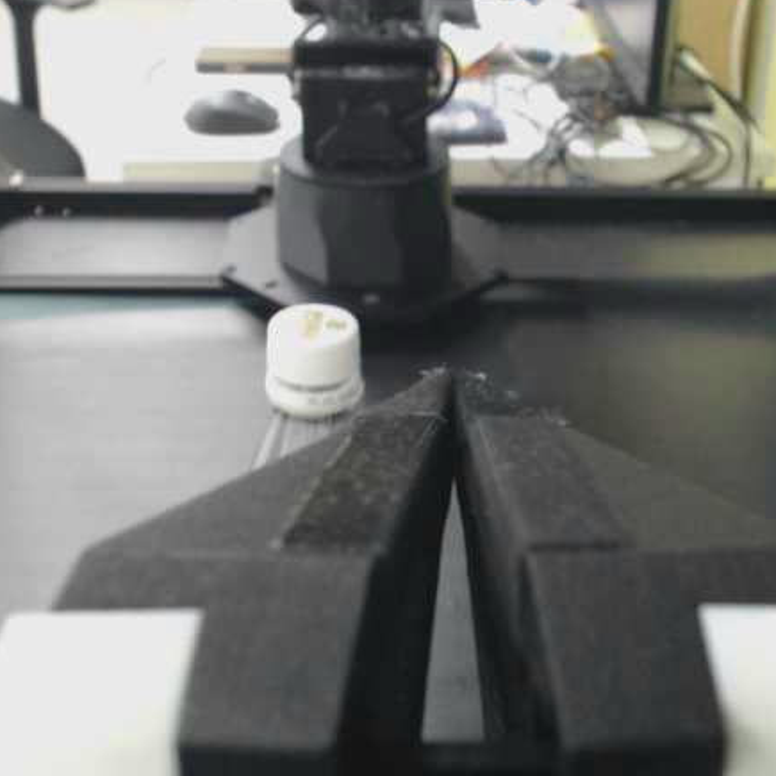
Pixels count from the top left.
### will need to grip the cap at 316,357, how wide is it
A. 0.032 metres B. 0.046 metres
A.

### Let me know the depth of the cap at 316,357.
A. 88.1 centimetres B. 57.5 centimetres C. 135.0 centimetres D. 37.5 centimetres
D.

